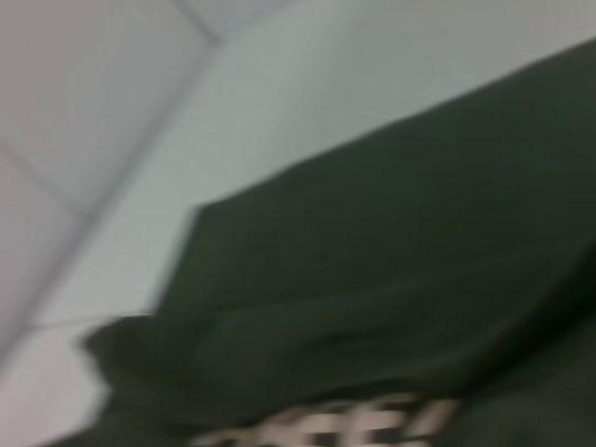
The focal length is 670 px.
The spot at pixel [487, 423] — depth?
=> About 0.360 metres.
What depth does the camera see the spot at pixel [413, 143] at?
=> Around 0.591 metres.
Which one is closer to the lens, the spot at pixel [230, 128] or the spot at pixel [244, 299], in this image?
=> The spot at pixel [244, 299] is closer to the camera.
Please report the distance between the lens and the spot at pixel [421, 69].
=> The camera is 0.675 metres from the spot at pixel [421, 69].
